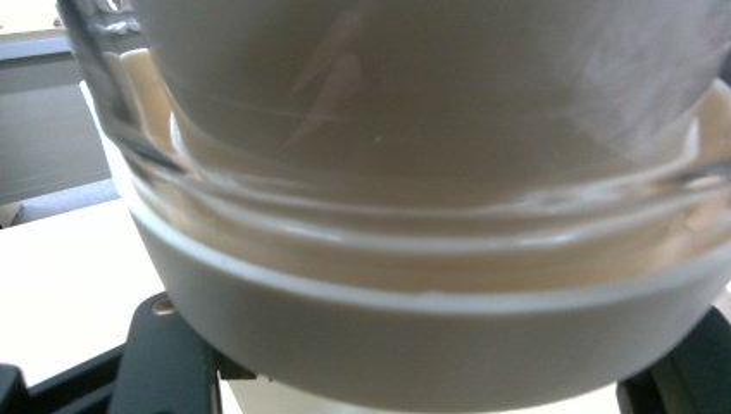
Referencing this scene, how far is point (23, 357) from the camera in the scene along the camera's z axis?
270mm

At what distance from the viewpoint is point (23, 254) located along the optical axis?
39.5 cm

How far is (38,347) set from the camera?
27.7cm

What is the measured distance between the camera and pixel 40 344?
279mm

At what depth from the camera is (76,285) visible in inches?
13.34

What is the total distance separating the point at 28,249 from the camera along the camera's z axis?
0.404 m

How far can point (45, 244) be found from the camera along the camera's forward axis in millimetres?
410

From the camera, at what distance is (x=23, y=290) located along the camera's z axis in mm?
341
